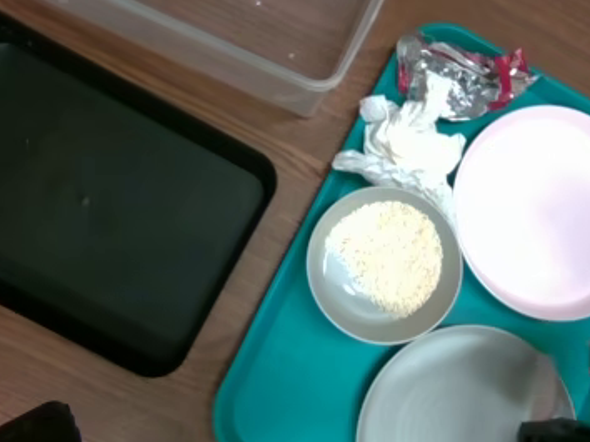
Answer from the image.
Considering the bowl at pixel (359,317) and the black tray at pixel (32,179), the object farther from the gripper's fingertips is the black tray.
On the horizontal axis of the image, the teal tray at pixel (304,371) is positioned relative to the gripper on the left.
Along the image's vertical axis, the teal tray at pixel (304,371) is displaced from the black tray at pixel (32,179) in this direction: down.
